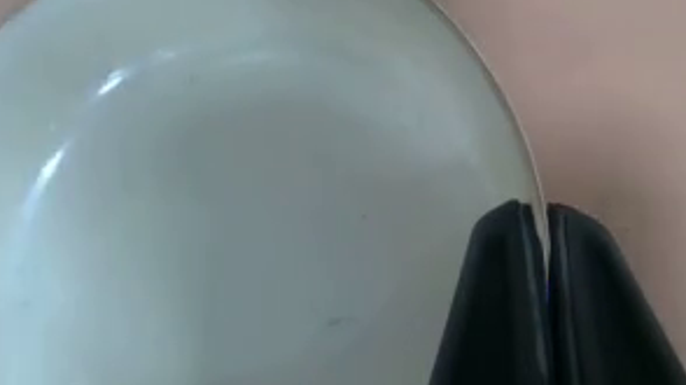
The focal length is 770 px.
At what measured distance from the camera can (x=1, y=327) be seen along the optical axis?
0.19 metres

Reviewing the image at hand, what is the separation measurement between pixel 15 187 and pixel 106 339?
0.144 ft

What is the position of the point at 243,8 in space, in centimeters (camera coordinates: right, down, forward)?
(-2.1, -4.1, 18.2)

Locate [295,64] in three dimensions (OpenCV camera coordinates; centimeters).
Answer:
(-1.0, -2.9, 18.1)

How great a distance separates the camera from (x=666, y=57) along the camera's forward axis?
17.6 centimetres

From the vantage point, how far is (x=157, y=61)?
19.4cm

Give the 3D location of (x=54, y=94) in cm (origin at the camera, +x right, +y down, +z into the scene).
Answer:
(-6.6, -2.2, 19.8)

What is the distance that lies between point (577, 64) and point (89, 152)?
0.12m

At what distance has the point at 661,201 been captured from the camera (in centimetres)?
16.4

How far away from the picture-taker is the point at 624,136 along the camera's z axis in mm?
172

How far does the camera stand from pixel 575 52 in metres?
0.18

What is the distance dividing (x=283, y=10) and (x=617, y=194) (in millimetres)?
85

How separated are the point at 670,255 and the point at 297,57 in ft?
0.31

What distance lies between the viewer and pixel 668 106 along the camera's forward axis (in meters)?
0.17

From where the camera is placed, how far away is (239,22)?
18.4 centimetres

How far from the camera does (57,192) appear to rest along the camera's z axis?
19.9 centimetres

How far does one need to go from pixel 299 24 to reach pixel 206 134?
3.4 centimetres
